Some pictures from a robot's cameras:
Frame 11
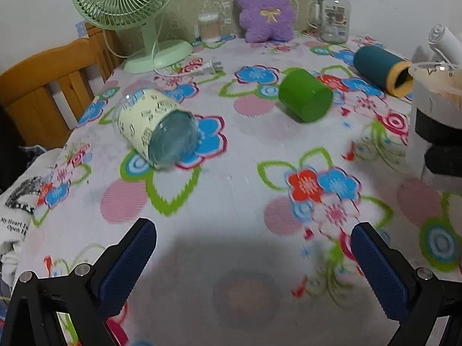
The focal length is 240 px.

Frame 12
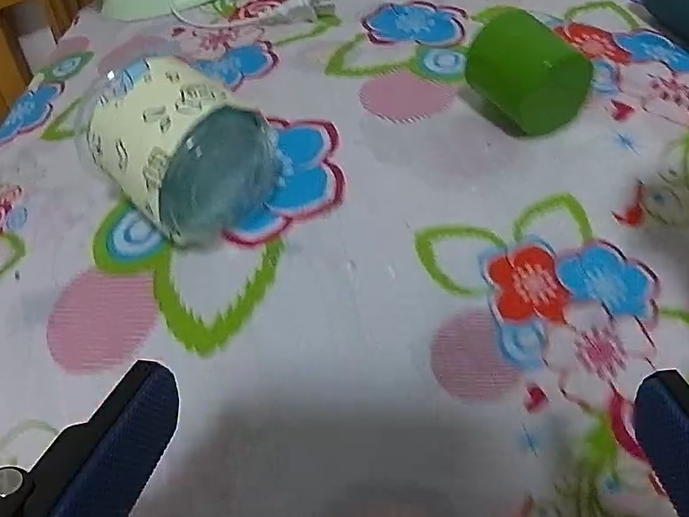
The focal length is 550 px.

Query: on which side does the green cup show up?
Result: right
